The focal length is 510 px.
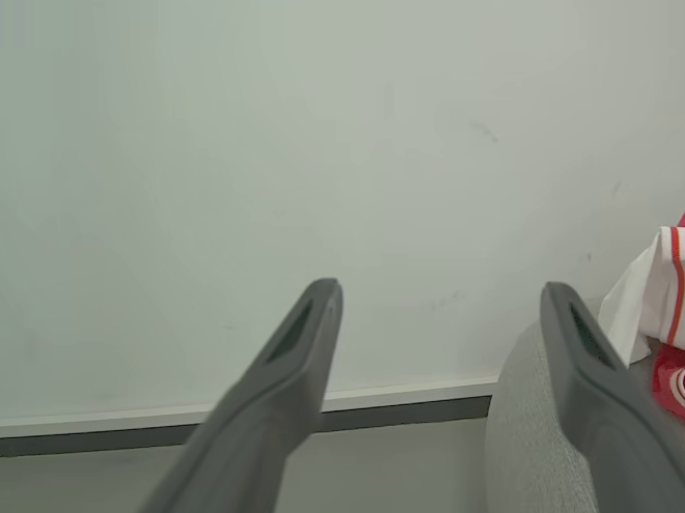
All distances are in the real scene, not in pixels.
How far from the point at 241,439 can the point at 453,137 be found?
537 millimetres

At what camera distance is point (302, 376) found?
0.086m

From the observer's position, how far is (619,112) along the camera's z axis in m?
0.525

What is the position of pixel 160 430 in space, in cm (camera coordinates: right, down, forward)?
(-26.3, 25.7, 80.2)

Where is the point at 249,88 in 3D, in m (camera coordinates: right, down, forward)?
(-0.098, -0.182, 0.580)

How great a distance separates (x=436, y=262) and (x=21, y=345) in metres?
0.573

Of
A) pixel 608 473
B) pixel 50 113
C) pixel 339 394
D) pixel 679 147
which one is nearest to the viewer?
pixel 608 473

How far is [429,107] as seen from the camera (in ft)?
1.830

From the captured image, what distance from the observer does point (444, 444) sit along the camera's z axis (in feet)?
2.322

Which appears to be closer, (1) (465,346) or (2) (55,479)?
(1) (465,346)

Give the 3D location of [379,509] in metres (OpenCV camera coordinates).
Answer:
(0.045, 0.321, 0.637)

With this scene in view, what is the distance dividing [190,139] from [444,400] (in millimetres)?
477

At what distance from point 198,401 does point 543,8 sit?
68.3cm

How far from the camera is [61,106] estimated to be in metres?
0.618

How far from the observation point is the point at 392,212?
616 millimetres

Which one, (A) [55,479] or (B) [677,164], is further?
(A) [55,479]

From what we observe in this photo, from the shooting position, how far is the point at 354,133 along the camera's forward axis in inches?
22.94

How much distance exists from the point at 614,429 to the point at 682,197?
0.616 m

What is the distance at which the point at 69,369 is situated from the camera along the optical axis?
0.778 metres

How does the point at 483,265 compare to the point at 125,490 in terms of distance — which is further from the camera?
the point at 125,490

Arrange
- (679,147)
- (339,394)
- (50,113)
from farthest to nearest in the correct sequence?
(339,394)
(50,113)
(679,147)

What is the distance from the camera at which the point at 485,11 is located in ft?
1.666

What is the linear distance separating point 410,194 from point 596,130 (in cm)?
22.9
